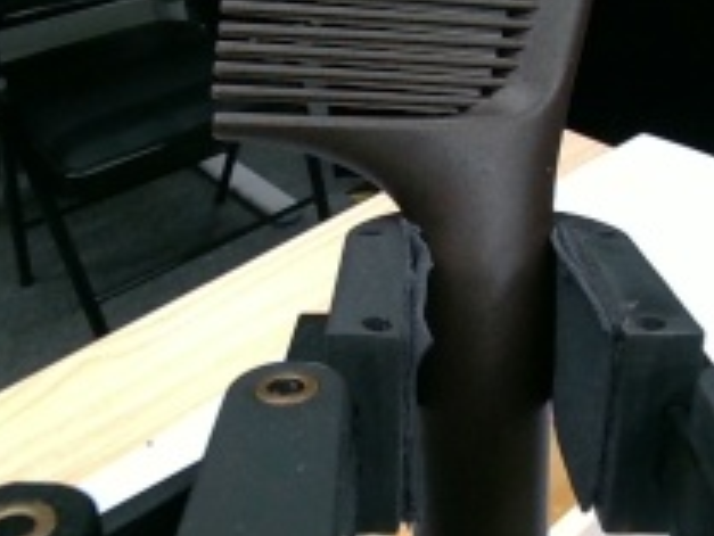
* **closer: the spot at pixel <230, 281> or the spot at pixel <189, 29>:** The spot at pixel <230, 281>.
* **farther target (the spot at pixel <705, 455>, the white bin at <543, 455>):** Not in this picture.
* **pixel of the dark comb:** <483, 312>
